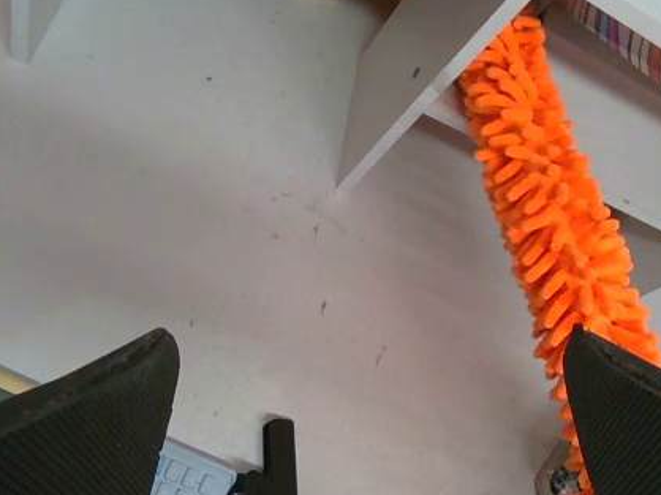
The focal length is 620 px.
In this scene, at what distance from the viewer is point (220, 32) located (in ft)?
1.714

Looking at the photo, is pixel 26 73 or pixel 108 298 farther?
pixel 26 73

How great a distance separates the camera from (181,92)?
0.481 m

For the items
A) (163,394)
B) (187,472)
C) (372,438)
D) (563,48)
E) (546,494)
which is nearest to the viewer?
(163,394)

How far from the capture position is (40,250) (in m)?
0.390

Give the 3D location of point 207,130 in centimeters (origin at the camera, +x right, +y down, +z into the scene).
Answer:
(-9.1, -8.8, 47.8)

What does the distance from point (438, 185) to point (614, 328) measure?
0.827ft

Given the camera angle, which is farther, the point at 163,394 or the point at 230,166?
the point at 230,166

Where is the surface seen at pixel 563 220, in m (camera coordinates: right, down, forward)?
(0.134, -0.015, 0.349)

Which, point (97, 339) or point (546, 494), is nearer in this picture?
point (97, 339)

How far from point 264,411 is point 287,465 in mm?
38

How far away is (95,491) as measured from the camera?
108mm

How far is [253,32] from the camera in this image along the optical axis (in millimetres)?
538

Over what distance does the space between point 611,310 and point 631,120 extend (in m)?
0.255

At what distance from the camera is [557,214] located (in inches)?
13.72

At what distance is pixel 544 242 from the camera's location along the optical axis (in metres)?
0.347

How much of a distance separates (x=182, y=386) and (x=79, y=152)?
0.561 feet

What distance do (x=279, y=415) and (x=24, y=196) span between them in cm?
21.1

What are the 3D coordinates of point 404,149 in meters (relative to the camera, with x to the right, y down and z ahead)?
(0.067, -0.088, 0.559)

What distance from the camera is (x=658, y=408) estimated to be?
3.73 inches

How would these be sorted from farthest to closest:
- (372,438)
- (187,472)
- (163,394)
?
(372,438)
(187,472)
(163,394)

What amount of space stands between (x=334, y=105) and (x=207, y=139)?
125 mm

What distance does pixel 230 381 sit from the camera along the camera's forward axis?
1.327 feet
